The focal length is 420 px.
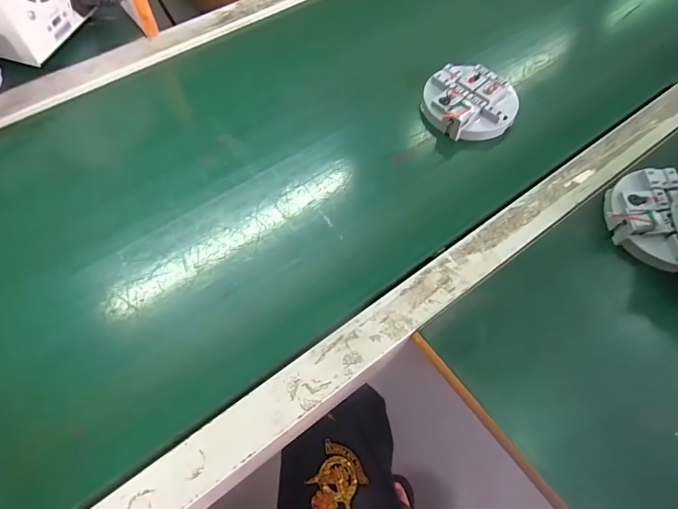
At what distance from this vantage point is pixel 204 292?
0.38m

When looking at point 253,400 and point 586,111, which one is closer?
point 253,400

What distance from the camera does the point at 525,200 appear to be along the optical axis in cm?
41.8

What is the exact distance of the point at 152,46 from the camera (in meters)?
0.53

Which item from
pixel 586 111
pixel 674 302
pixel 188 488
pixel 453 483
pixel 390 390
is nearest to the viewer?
pixel 188 488

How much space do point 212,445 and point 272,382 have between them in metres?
0.06

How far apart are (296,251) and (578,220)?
0.887 feet

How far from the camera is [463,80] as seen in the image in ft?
1.58

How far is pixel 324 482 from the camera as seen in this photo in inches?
18.53

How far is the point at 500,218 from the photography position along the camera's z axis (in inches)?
16.04

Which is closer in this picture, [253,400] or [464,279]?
[253,400]

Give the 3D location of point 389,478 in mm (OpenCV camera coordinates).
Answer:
(60, 270, 512)

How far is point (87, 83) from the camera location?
0.49 meters

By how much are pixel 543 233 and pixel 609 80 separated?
0.30m

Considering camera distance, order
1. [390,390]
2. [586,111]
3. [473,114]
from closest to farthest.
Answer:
1. [473,114]
2. [586,111]
3. [390,390]

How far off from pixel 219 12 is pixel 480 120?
0.37 meters

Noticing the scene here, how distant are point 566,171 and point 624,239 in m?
0.09

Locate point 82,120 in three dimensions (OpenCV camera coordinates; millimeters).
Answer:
(-342, -178, 566)

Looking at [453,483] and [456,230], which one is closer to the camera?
[456,230]

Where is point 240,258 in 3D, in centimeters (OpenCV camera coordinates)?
(-9.1, 0.4, 39.2)

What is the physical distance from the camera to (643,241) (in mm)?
382

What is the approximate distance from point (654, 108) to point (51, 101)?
0.68 meters

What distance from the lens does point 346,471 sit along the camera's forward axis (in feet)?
1.58
